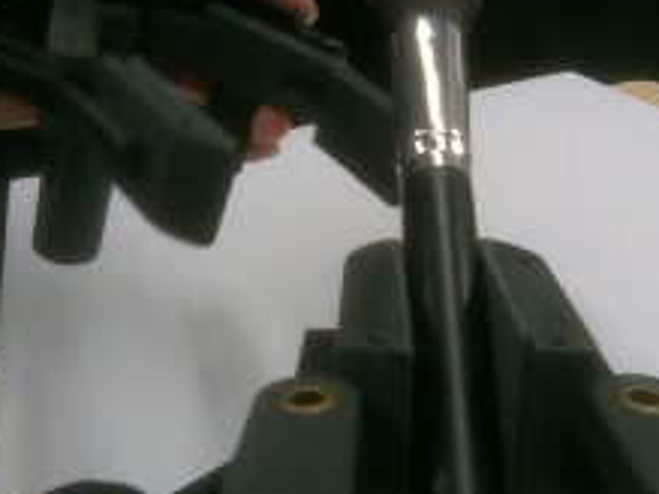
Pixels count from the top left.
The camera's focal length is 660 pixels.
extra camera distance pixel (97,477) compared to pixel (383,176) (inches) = 2.8
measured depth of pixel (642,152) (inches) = 17.6
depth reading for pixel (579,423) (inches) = 2.7
